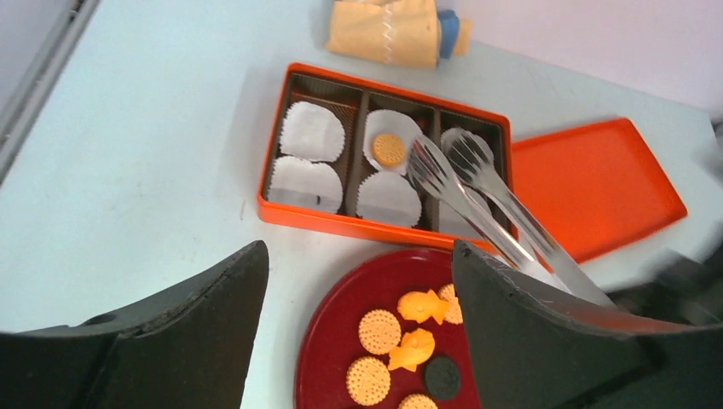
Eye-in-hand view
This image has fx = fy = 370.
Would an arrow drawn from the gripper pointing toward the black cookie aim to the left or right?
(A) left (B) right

(B)

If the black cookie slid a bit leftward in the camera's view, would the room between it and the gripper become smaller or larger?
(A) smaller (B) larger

(A)

